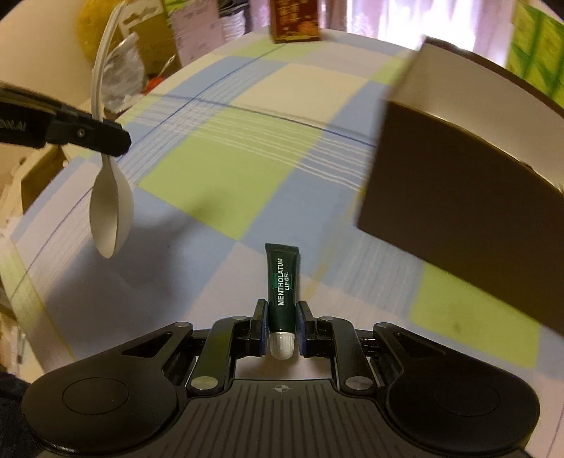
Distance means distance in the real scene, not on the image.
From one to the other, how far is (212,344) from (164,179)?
228mm

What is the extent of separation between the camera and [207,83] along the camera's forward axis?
1.208ft

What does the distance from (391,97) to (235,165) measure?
177mm

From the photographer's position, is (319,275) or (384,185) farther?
(319,275)

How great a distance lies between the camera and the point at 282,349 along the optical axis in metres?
0.129

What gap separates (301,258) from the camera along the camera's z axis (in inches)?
7.81

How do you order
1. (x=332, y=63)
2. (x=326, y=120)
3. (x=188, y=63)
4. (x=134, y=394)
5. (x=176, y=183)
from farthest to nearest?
(x=188, y=63)
(x=332, y=63)
(x=326, y=120)
(x=176, y=183)
(x=134, y=394)

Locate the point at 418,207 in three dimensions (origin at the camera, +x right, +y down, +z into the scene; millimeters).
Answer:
(89, -23, 153)

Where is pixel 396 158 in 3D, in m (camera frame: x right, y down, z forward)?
(0.066, -0.049, 0.136)

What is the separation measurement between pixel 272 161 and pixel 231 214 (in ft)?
0.242

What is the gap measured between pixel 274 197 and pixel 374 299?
0.121 metres

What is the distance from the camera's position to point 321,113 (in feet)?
0.977

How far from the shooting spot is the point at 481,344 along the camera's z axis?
149mm

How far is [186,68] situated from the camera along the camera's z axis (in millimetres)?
418

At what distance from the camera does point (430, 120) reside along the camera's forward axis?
0.104m

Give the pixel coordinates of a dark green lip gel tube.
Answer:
(283, 282)

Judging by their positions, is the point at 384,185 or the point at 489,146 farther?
the point at 384,185

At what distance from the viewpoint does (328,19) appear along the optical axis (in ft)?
3.350
